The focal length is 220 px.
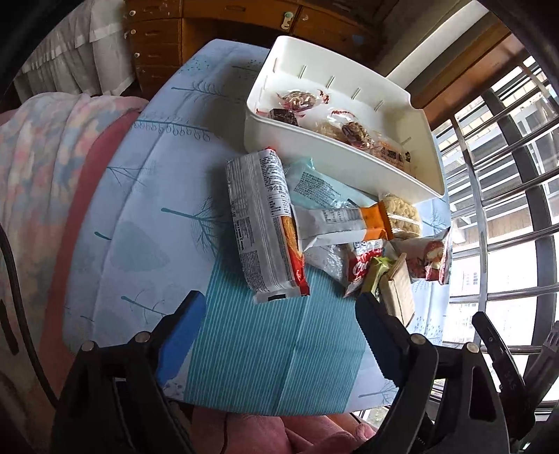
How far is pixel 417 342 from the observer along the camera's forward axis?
0.064 meters

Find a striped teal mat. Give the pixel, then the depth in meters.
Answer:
[266,349], 0.226 meters

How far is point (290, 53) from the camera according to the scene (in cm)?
28.4

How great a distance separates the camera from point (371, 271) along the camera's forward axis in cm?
24.7

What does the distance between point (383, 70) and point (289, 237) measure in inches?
28.03

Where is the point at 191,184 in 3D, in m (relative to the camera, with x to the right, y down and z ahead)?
(-0.106, -0.065, 0.246)

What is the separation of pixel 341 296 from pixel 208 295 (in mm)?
165

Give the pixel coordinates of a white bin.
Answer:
(335, 164)

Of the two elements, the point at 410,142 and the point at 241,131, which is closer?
the point at 241,131

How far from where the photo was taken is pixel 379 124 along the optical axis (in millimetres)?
363

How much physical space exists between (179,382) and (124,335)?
8.4 cm

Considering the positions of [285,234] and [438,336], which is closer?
[285,234]

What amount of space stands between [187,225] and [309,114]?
0.259 m

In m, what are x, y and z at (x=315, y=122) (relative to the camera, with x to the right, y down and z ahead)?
(0.061, -0.185, 0.309)

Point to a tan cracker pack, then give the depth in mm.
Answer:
(397,293), 241 mm

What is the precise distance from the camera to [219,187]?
10.00 inches

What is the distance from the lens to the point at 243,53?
1.069ft

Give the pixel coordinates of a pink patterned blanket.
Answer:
[35, 182]

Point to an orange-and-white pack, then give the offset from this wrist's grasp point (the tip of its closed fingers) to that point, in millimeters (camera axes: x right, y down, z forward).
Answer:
[342,224], offset (69, -49, 90)

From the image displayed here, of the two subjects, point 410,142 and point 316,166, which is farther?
point 410,142

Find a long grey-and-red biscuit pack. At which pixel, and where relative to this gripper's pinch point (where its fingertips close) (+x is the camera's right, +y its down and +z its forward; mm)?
[262, 227], offset (-14, -44, 75)

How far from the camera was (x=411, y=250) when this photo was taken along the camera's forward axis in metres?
0.262

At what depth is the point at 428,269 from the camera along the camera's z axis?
0.245 meters
